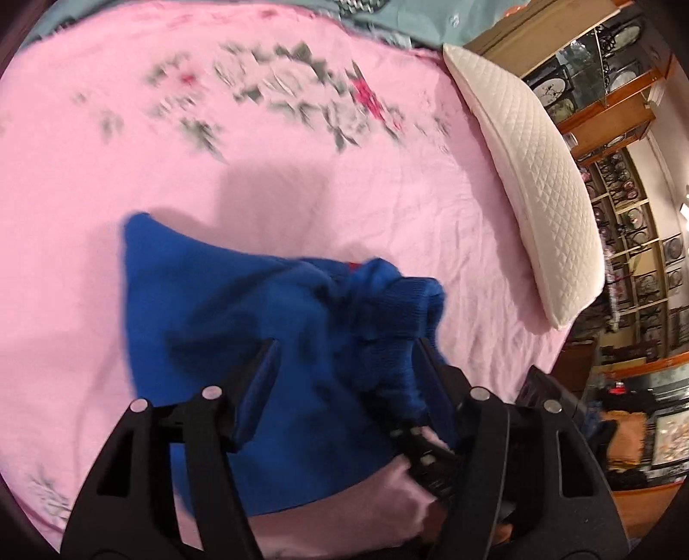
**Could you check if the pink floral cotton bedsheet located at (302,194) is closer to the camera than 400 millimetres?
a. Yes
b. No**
a.

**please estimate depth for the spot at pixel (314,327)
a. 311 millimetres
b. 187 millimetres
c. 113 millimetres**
b.

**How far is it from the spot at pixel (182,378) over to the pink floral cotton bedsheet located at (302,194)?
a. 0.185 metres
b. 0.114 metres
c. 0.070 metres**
a.

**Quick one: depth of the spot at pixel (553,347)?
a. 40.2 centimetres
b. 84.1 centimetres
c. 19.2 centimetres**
a.

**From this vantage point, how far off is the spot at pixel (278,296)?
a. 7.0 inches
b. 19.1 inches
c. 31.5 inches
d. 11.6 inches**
a.

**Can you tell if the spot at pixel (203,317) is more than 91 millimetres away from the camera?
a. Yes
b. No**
a.

